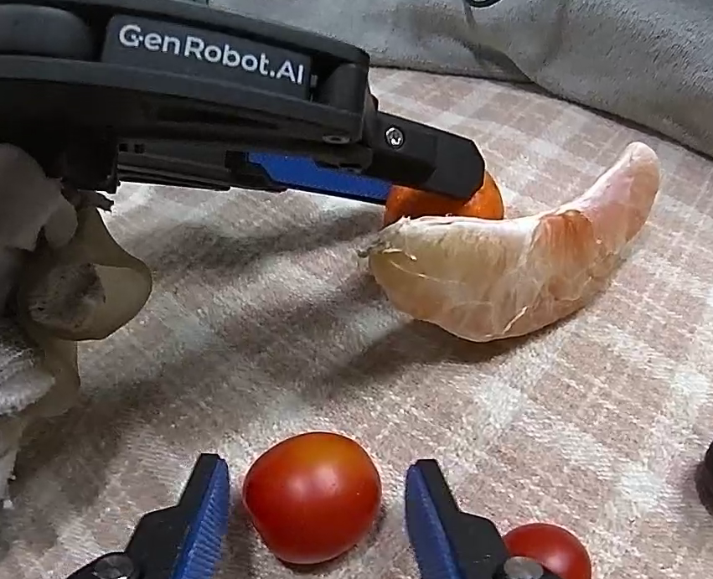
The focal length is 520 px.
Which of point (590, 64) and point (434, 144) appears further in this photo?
point (590, 64)

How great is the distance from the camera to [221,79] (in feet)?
0.27

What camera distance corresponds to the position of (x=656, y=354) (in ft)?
0.47

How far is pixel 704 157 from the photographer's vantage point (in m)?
0.20

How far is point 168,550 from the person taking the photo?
0.248ft

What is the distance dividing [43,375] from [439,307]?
4.08 inches

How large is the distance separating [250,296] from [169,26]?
11.8 cm

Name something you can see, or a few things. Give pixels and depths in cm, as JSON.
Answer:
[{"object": "red tomato", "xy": [312, 498], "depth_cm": 10.6}]

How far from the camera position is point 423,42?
0.26 metres

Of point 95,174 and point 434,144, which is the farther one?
point 434,144

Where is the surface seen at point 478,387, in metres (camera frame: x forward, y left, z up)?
(0.146, -0.036, -0.028)

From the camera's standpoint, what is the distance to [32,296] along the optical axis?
103 mm

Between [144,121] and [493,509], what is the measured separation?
120 millimetres

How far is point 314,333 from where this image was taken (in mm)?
167

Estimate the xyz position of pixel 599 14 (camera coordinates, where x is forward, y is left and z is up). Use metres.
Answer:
(0.196, -0.114, 0.129)

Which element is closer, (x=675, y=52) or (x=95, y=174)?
(x=95, y=174)

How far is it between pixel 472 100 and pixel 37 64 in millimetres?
216

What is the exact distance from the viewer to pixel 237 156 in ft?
0.52
